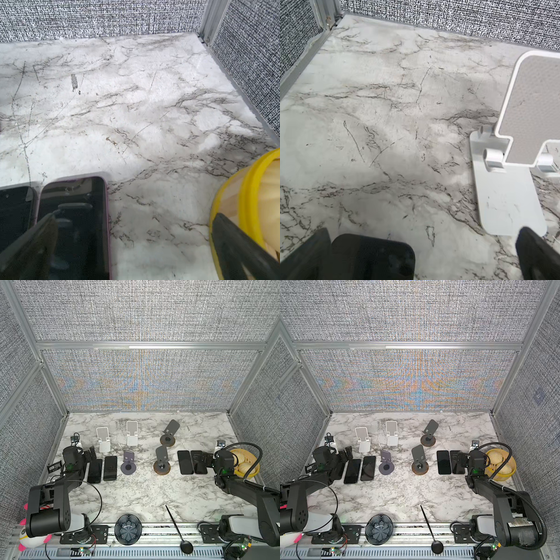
The white stand seen at [546, 102], left or right of the fingertips, and how much? I need it in meters. Tell me briefly.
Answer:
Close to 0.100 m to the right.
distance camera the white stand seen at [546, 102]
I need it in meters. Tell me briefly.
Answer:
The camera is 0.152 m from the white stand seen at [546, 102].
